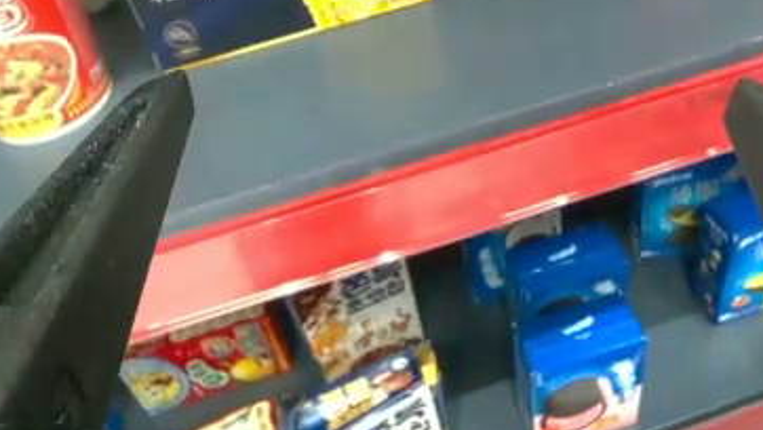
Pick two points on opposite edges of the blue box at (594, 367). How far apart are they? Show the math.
Actual span: about 10.2 cm
Edge pixels: (520, 390), (645, 352)
Apparent span = sqrt((645 - 520)^2 + (390 - 352)^2) = 131 px
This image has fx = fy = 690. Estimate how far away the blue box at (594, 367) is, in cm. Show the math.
Distance from the camera = focal length * actual span / apparent span = 690 * 10.2 / 131 = 53.7 cm
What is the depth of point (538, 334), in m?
0.53
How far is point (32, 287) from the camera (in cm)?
8.1
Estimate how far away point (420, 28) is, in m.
0.38
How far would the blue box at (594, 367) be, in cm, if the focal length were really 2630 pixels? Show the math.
Distance from the camera = focal length * actual span / apparent span = 2630 * 10.2 / 131 = 204.8 cm
